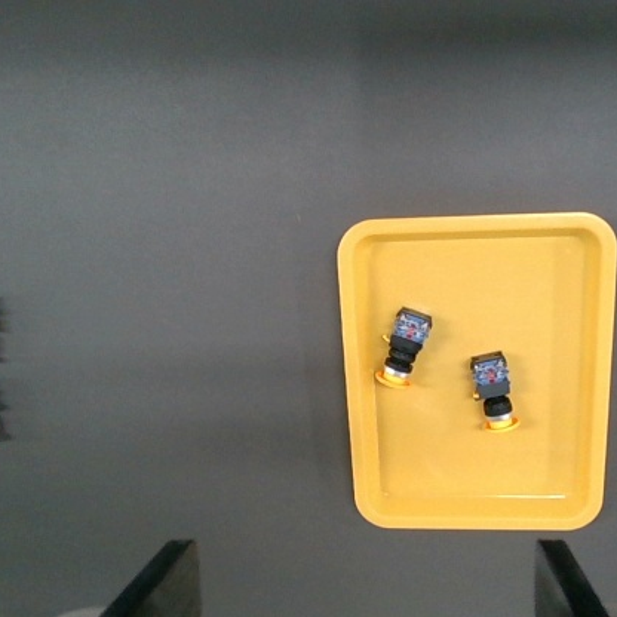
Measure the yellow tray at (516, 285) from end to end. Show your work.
Physical size ≈ 33.2 cm
Opposite edges: (477, 217), (477, 528)
Size in the image = 528 - 217 = 311 px
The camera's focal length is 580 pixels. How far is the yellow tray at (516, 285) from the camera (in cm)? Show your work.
Depth = focal length × physical size / size in the image = 580 × 33.2 / 311 = 61.9 cm
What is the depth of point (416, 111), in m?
0.55
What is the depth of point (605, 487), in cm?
62.9
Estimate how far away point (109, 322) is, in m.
0.64
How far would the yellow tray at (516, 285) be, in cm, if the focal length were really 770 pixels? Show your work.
Depth = focal length × physical size / size in the image = 770 × 33.2 / 311 = 82.2 cm
